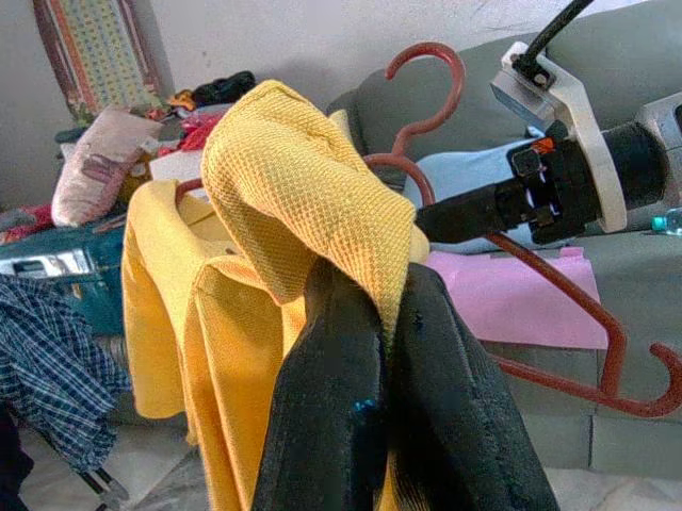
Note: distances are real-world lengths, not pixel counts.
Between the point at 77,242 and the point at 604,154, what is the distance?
45.77 inches

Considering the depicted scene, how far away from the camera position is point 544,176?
235 mm

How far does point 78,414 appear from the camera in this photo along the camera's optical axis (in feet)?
2.35

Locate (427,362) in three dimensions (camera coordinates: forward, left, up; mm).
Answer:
(61, -12, -15)

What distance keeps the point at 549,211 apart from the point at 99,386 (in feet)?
2.59

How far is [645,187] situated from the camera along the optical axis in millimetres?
231

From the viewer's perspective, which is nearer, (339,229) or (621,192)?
(339,229)

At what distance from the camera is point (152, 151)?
4.087 feet

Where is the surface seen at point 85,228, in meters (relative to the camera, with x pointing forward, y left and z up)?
(1.142, 0.690, 0.069)

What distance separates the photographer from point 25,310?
0.73m

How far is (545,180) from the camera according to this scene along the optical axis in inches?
9.30

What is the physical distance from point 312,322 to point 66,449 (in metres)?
0.84

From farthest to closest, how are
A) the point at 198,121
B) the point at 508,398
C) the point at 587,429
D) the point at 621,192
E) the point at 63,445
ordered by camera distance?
the point at 198,121, the point at 587,429, the point at 63,445, the point at 621,192, the point at 508,398

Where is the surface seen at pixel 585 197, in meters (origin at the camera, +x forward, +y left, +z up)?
(0.231, -0.131, 0.031)

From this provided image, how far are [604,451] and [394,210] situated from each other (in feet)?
3.35

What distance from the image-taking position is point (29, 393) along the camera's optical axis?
69.5 centimetres

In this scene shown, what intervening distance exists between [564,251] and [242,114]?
38.95 inches

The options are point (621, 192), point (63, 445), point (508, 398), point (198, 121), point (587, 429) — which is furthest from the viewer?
point (198, 121)

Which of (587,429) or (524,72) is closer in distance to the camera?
(524,72)

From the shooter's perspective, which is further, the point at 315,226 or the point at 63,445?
the point at 63,445

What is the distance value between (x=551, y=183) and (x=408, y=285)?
0.20 metres

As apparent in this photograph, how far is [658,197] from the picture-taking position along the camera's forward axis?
0.24 m

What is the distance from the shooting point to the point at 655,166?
0.737 feet
